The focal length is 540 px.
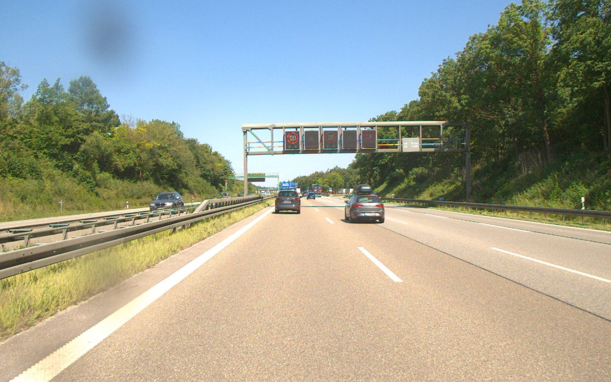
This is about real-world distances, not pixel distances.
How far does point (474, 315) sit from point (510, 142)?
176 feet

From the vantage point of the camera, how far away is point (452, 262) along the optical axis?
1192 centimetres

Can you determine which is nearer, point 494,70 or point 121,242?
point 121,242

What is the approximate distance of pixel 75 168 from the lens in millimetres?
74128

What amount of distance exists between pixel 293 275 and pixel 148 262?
3036 millimetres

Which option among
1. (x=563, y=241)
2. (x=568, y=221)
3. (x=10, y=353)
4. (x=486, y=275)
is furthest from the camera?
(x=568, y=221)

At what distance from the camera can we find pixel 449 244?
1585 centimetres

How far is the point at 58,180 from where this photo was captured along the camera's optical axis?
68295 mm

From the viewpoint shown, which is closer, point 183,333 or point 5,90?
point 183,333

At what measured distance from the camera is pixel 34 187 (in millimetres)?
59499

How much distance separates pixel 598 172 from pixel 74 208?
53802 mm

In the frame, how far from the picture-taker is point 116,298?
780 centimetres

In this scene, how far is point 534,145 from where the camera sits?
2166 inches

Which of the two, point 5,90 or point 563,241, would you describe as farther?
point 5,90

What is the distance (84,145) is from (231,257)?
70.9 metres

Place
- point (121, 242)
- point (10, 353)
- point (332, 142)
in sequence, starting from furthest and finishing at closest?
point (332, 142)
point (121, 242)
point (10, 353)

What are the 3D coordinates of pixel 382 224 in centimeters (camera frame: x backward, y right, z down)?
(-2558, 361, 148)

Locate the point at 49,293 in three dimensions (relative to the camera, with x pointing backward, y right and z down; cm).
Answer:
(-698, -328, 125)

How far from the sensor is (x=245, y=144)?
54.6 meters

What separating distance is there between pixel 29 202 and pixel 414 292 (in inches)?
2103

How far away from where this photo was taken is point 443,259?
1228 cm

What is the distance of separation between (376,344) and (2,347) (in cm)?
368

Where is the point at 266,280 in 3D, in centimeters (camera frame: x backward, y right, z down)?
(-952, -67, 149)
